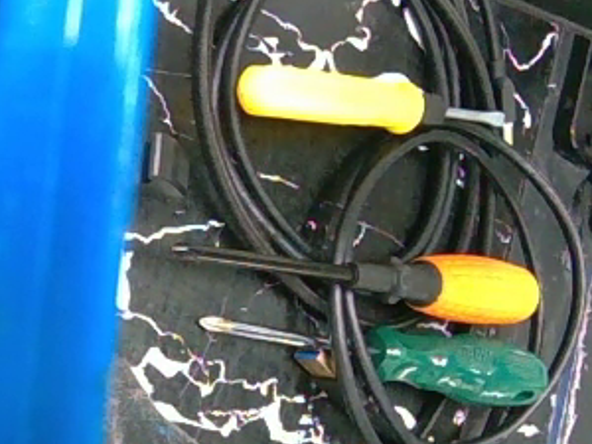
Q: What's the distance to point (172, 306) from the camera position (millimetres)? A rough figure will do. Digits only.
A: 283
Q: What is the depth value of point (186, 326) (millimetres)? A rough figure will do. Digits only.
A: 286
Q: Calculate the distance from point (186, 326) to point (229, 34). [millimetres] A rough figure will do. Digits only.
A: 100
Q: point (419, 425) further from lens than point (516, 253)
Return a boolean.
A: False
